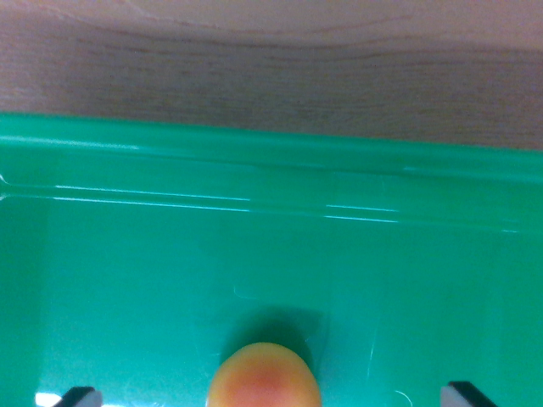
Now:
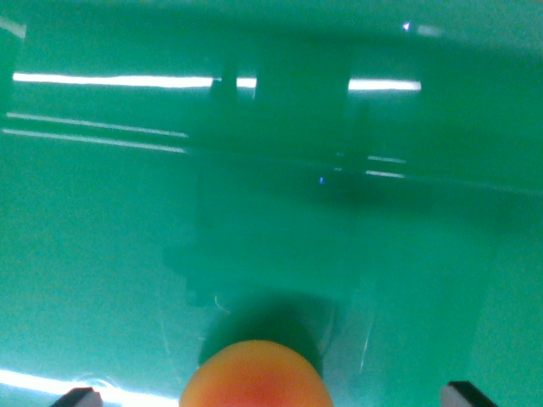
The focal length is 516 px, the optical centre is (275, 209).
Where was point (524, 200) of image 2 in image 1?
[458, 232]
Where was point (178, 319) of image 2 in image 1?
[204, 330]
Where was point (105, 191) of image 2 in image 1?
[147, 236]
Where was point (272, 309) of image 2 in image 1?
[274, 320]
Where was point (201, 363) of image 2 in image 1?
[221, 362]
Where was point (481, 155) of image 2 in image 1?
[424, 200]
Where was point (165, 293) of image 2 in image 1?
[193, 311]
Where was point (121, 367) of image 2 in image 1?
[162, 367]
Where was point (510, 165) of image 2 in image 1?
[446, 207]
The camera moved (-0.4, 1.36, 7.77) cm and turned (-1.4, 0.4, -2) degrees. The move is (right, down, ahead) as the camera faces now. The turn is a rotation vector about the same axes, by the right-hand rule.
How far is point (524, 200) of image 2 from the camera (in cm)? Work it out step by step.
Match in image 1: (458, 232)
Lens distortion: small
Corrected for the turn = (458, 232) rotated by (1.4, -0.4, 2) degrees = (453, 226)
Parallax in x = 453 - 524 = -71 px
Pixels from centre = 453 - 275 = 178 px
Depth = (focal length * move right - pixels from centre * move ahead) / parallax = (516 * (-0.4) - 178 * 7.77) / (-71) = (-206.4 - 1383.06) / (-71) = -1589.46 / (-71) = 22.4 cm
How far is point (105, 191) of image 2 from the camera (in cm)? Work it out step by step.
Match in image 1: (147, 236)
Lens distortion: small
Corrected for the turn = (147, 236) rotated by (1.4, -0.4, 2) degrees = (143, 219)
Parallax in x = 143 - 105 = 38 px
Pixels from centre = 143 - 275 = -132 px
Depth = (focal length * move right - pixels from centre * move ahead) / parallax = (516 * (-0.4) - (-132) * 7.77) / 38 = (-206.4 - (-1025.64)) / 38 = 819.24 / 38 = 21.6 cm
